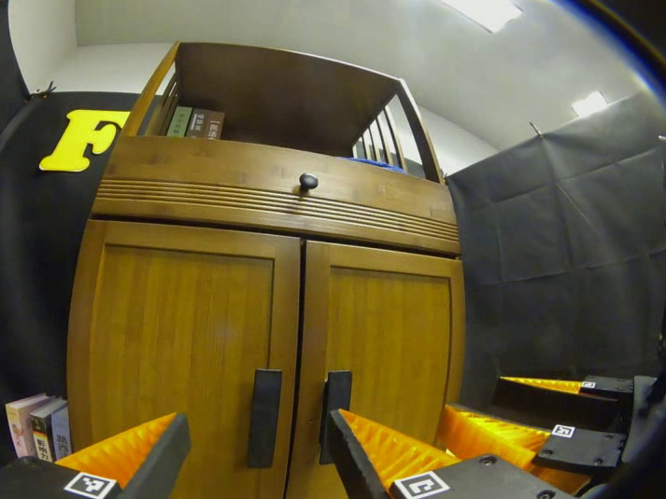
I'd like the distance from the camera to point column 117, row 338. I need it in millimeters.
I'd estimate 269 millimeters.
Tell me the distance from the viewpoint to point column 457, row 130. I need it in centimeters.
It's 225.9 centimeters away.
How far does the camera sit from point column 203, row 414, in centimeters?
Close to 28.5 centimeters.
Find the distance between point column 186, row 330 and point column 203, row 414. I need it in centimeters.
That's roughly 12.4 centimeters.
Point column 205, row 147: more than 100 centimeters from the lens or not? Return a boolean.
false
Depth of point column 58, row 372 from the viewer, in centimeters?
It's roughly 45.0 centimeters from the lens.
